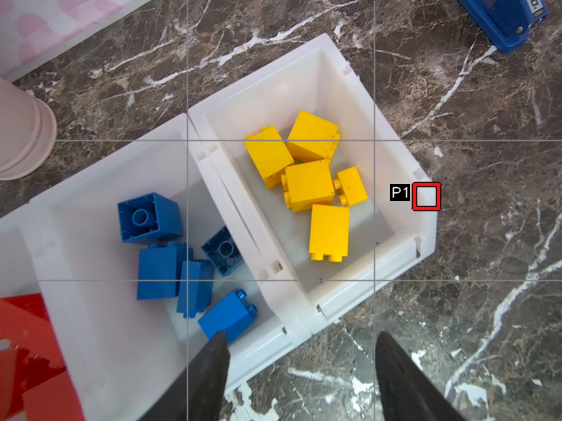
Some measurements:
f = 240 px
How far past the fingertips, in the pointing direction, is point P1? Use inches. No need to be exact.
3 inches
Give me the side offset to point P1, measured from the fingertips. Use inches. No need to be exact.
3 inches to the right
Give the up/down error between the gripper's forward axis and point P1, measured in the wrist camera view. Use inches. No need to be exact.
1 inch up
